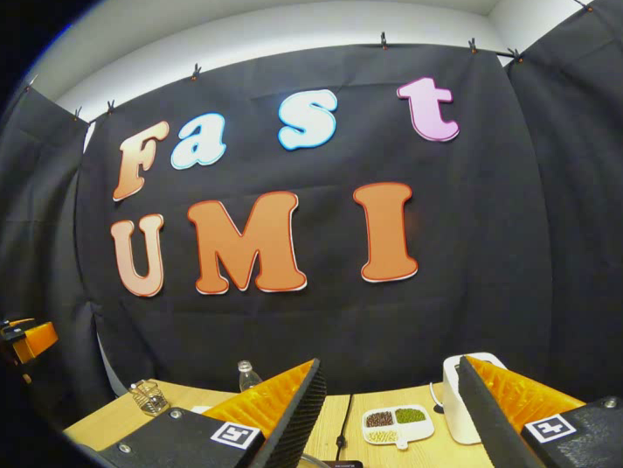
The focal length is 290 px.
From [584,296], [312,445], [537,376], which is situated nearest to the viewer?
[312,445]

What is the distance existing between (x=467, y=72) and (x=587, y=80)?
46.8 cm

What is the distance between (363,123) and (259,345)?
850mm

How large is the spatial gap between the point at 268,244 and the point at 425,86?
2.541 feet

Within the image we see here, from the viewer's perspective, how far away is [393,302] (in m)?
0.772

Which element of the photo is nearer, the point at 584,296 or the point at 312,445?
the point at 312,445

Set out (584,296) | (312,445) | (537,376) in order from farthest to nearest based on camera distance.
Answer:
(537,376), (584,296), (312,445)

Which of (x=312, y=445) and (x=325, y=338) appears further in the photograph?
(x=325, y=338)

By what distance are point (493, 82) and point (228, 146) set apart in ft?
3.201

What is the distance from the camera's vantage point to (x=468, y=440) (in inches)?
12.78

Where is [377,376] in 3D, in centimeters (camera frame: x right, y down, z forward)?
(18.6, 53.1, 78.2)

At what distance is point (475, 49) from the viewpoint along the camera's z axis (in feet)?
2.409

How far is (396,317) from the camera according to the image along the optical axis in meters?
0.771

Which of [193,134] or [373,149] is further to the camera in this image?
[193,134]

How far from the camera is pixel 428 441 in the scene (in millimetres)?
384

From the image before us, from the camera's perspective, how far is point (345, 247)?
783mm

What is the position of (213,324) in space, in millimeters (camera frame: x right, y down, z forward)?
(-343, 326, 843)

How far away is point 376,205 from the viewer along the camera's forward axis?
0.765 metres

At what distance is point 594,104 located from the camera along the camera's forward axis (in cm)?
39.2

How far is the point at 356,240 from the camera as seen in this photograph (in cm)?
77.8

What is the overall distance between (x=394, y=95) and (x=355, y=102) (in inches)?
5.25

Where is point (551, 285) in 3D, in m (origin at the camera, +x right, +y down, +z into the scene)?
(0.821, 0.209, 0.682)

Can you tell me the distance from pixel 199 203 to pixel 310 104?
497 mm
